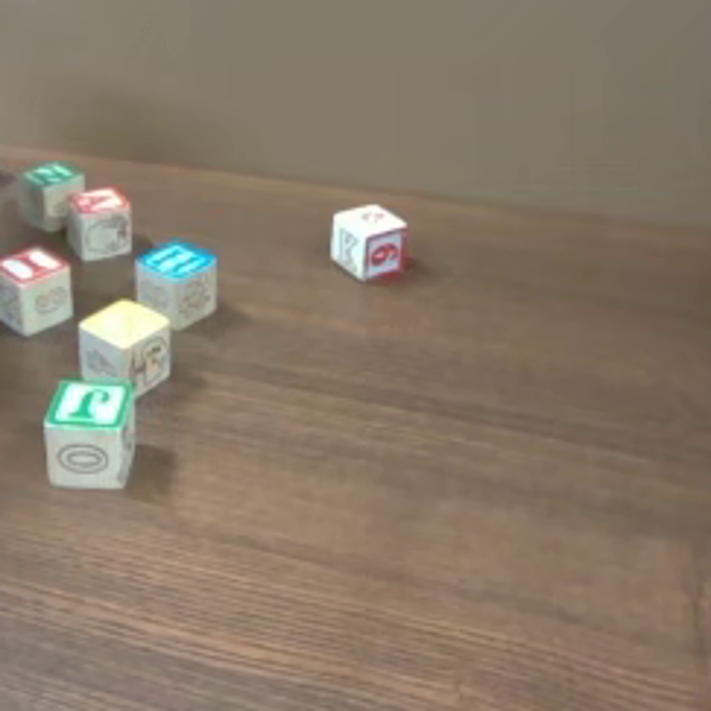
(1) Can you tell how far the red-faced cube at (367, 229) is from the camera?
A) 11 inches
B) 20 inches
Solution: B
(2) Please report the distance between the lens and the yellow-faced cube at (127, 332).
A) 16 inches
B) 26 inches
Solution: A
